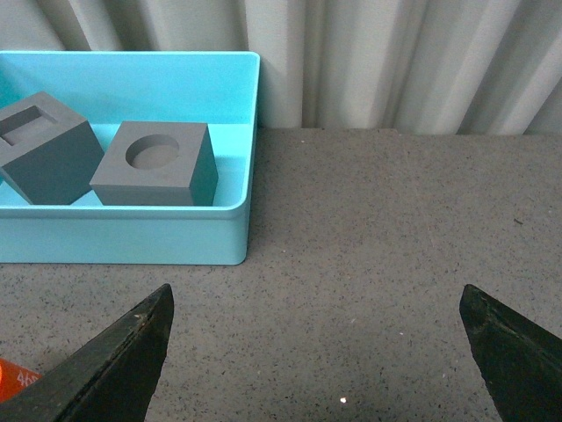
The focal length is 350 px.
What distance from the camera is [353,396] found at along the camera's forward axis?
272 millimetres

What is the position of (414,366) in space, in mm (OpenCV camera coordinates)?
(110, 124, 287)

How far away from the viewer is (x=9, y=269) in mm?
344

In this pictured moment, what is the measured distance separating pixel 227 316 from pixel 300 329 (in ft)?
0.22

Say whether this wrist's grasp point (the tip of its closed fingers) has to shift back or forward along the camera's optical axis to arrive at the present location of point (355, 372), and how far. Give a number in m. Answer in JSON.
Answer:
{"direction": "forward", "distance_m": 0.183}

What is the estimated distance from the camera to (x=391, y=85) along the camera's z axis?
453 mm

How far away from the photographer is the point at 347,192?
16.00 inches

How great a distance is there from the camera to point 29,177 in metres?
0.34

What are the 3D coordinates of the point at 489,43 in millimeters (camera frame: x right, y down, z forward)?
(234, -193, 389)

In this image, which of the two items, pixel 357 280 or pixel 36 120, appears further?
pixel 36 120

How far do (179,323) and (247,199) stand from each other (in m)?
0.13

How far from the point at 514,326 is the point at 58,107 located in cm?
44.0

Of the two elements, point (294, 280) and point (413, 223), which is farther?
point (413, 223)

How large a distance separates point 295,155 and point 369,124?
0.12 m

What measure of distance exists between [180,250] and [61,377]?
0.843 ft

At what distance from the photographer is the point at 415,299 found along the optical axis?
1.059 ft

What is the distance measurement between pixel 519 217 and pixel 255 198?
293 millimetres

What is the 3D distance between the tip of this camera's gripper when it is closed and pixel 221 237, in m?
0.21

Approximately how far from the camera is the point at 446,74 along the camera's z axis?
434mm

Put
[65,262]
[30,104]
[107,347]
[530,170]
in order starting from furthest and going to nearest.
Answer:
[530,170], [30,104], [65,262], [107,347]

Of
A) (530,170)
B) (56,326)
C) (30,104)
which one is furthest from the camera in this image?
(530,170)

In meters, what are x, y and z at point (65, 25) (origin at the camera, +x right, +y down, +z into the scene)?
(-0.254, -0.224, 0.407)

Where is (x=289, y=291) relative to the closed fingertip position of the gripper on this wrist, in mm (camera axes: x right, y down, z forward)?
(-1, 49, 228)

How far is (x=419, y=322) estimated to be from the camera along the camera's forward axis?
0.31 m

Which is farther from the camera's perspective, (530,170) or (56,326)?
(530,170)

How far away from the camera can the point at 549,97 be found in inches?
17.63

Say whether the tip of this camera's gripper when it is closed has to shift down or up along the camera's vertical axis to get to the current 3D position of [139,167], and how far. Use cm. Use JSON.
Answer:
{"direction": "up", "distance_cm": 6.8}
